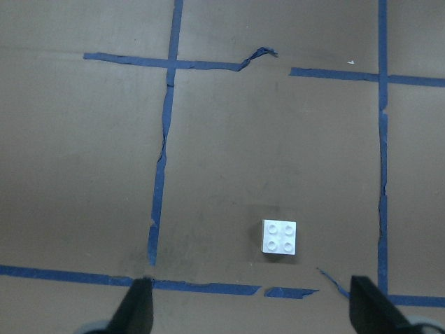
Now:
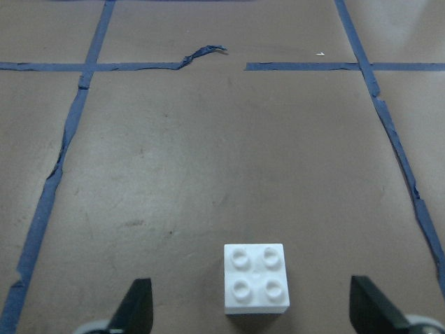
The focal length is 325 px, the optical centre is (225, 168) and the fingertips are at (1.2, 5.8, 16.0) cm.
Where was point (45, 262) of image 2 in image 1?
[165, 215]
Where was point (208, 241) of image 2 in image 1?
[254, 210]
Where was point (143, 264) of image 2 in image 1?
[219, 221]
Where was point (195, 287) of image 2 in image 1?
[246, 235]
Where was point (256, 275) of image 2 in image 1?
[279, 238]
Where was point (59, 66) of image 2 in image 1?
[149, 61]
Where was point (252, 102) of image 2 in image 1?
[290, 107]
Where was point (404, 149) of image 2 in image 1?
[388, 157]
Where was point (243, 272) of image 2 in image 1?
[273, 235]
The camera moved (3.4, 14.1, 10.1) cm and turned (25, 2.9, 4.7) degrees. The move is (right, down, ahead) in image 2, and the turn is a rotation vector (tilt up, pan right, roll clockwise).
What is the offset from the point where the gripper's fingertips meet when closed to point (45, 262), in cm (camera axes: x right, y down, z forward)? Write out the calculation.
Same point in image 1: (165, 215)
Lens distortion: small
Without the rotation = (165, 215) rotated by (-25, -2.9, -4.7) degrees = (146, 390)
Shift in y = 390 − 262 = 128 px
Pixels from centre = 390 − 168 = 222 px
Depth = (focal length × move down − pixels from centre × move ahead) / shift = (325 × 14.1 − 222 × 10.1) / 128 = (4582.5 − 2242.2) / 128 = 2340.3 / 128 = 18.3 cm
Right of the camera = (x − centre x) × depth / focal length = (45 − 225) × 18.3 / 325 = -10.1 cm
Down from the camera = (y − centre y) × depth / focal length = (262 − 168) × 18.3 / 325 = 5.3 cm
Offset = (right, down, depth) − fingertips = (-10.1, 5.3, 18.3) − (1.2, 5.8, 16.0) = (-11.3, -0.5, 2.3) cm
Is that point where the fingertips would close? no
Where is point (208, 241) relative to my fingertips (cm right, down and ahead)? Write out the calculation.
Same point in image 1: (254, 210)
Lens distortion: small
Without the rotation = (254, 210) rotated by (-25, -2.9, -4.7) degrees = (251, 371)
Shift in y = 371 − 241 = 130 px
Pixels from centre = 371 − 168 = 203 px
Depth = (focal length × move down − pixels from centre × move ahead) / shift = (325 × 14.1 − 203 × 10.1) / 130 = (4582.5 − 2050.3) / 130 = 2532.2 / 130 = 19.5 cm
Right of the camera = (x − centre x) × depth / focal length = (208 − 225) × 19.5 / 325 = -1.0 cm
Down from the camera = (y − centre y) × depth / focal length = (241 − 168) × 19.5 / 325 = 4.4 cm
Offset = (right, down, depth) − fingertips = (-1.0, 4.4, 19.5) − (1.2, 5.8, 16.0) = (-2.2, -1.4, 3.5) cm
Is that point where the fingertips would close? no
